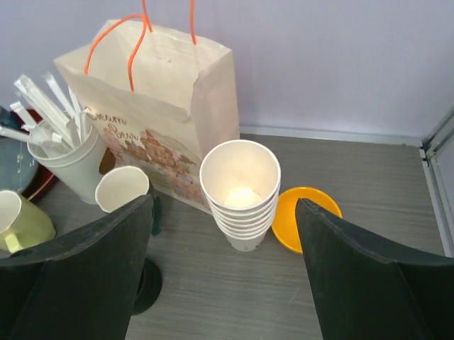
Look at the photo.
<question>How far do I need to slide sideways to line up with the yellow mug?</question>
<answer>12.4 inches left</answer>
<question>side-to-side offset of the paper cup at x=76, y=168 from fingertips</question>
<answer>9.6 inches left</answer>
<question>Approach-axis distance from fingertips to the white cup at x=125, y=183, please.</question>
<answer>7.8 inches</answer>
<question>How far does the hand need to go straight ahead to be even with the paper cup at x=76, y=168?</question>
<answer>8.0 inches</answer>
<question>How far ahead of the fingertips is the yellow mug, measured along the gripper's pointing direction?</question>
<answer>4.9 inches</answer>
<question>Would the gripper have to move left or right to meet the white cup at x=125, y=183?</question>
<answer>left</answer>
